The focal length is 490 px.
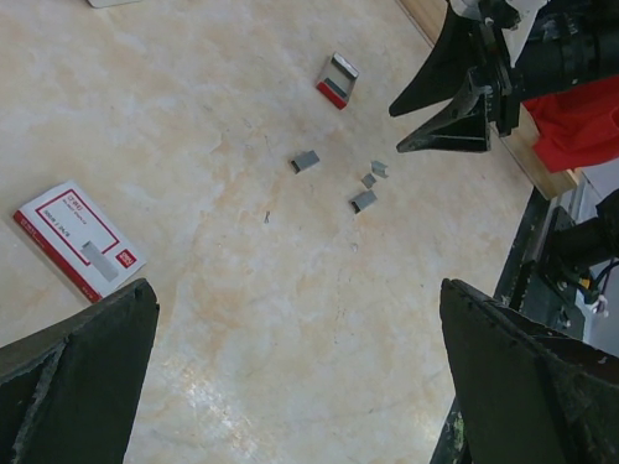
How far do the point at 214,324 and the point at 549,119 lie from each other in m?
0.64

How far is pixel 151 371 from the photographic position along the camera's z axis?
28.3 cm

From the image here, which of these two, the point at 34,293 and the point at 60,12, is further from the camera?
the point at 60,12

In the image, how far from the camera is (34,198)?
0.28 meters

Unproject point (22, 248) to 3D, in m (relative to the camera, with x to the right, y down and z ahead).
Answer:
(-0.161, 0.009, 0.265)

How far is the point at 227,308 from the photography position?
0.33 m

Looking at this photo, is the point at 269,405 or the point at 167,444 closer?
the point at 167,444

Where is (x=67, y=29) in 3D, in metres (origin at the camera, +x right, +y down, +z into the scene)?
(-0.176, -0.148, 0.343)

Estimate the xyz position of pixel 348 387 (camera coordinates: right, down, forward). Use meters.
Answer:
(0.030, 0.120, 0.372)

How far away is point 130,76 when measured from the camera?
0.36 m

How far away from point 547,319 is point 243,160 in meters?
0.45

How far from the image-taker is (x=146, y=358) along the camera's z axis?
0.455 feet

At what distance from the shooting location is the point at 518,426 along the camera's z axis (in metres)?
0.10

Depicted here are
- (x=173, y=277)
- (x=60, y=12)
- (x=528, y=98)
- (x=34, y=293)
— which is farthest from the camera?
(x=528, y=98)

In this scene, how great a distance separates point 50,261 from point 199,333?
0.10 metres

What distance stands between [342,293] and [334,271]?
20mm

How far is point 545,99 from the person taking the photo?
0.75 meters

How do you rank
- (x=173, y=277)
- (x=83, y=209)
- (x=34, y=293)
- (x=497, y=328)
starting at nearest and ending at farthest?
(x=497, y=328) → (x=34, y=293) → (x=83, y=209) → (x=173, y=277)

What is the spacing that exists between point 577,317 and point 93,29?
2.169 feet

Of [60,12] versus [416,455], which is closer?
[60,12]

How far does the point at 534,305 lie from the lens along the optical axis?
1.984ft

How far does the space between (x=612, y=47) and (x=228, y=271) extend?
12.49 inches

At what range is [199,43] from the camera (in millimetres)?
425
